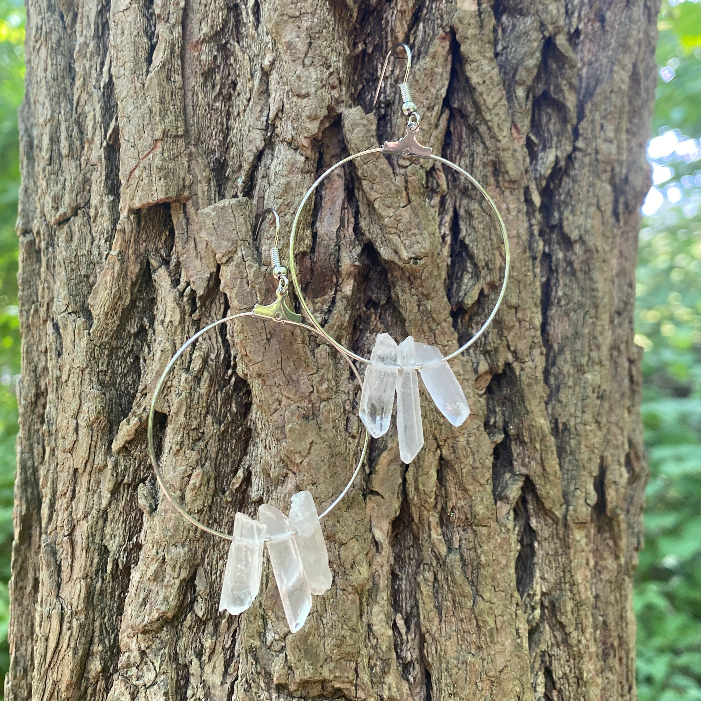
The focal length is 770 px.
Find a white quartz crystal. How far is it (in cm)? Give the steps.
Pixel: (287, 566)
Edges: (270, 505), (301, 625)
Span in the image = sqrt((301 - 270)^2 + (625 - 505)^2) = 124 px
Real span ≈ 2.8 cm
Depth = focal length * real span / span in the image = 770 * 2.8 / 124 = 17.4 cm
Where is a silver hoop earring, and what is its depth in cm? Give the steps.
Pixel: (273, 525)
Edges: (263, 212), (292, 630)
Span in the image = sqrt((292 - 263)^2 + (630 - 212)^2) = 419 px
Real span ≈ 9.6 cm
Depth = focal length * real span / span in the image = 770 * 9.6 / 419 = 17.6 cm
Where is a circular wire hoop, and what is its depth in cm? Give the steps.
Pixel: (163, 381)
Edges: (203, 530), (271, 315)
Span in the image = sqrt((271 - 203)^2 + (530 - 315)^2) = 225 px
Real span ≈ 5.4 cm
Depth = focal length * real span / span in the image = 770 * 5.4 / 225 = 18.5 cm
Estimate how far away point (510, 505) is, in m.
0.201
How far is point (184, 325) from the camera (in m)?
0.195
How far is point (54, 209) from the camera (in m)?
0.211
